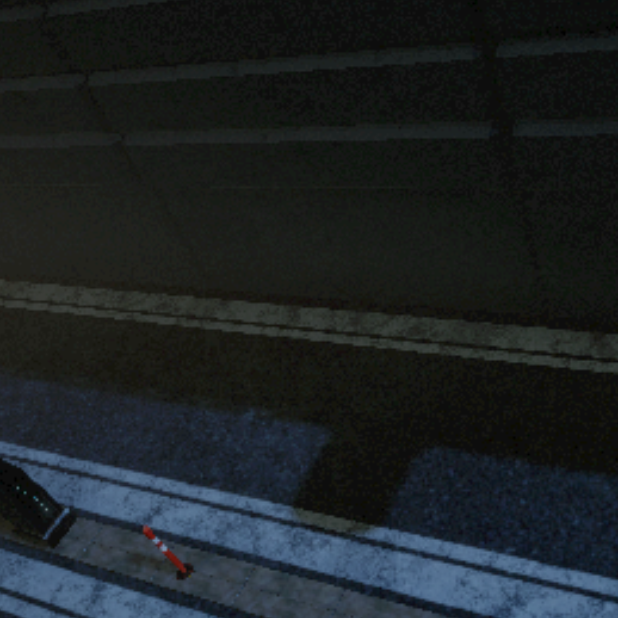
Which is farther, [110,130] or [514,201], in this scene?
[110,130]

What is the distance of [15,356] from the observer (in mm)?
14523

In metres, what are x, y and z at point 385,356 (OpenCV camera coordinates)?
(1.16, 0.71, 11.02)

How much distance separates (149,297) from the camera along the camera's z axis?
571 inches

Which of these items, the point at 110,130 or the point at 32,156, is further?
the point at 32,156

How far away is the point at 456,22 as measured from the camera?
7.86 metres

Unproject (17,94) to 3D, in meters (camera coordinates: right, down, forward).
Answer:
(-4.07, -3.06, 12.25)

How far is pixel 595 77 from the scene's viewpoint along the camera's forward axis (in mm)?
7461

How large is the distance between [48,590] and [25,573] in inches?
21.8

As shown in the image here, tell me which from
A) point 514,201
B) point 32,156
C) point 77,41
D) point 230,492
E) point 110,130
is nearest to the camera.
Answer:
point 514,201

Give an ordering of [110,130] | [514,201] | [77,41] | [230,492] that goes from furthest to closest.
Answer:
[110,130], [77,41], [230,492], [514,201]

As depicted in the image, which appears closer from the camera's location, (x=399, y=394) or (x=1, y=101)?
(x=399, y=394)

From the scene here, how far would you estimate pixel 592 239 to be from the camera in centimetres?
904

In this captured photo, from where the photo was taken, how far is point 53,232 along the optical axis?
14985 mm

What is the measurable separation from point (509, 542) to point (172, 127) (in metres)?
7.10

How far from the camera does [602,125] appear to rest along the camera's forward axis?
7830 millimetres

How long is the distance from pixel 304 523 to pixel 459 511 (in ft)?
6.37

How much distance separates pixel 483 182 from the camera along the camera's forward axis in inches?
356

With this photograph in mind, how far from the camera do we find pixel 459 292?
10.9m

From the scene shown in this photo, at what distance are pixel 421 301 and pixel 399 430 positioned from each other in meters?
2.36

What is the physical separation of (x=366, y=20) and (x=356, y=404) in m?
4.87

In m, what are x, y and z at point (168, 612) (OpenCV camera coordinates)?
(-1.58, 3.55, 9.10)

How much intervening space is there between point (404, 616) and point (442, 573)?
2.03 ft
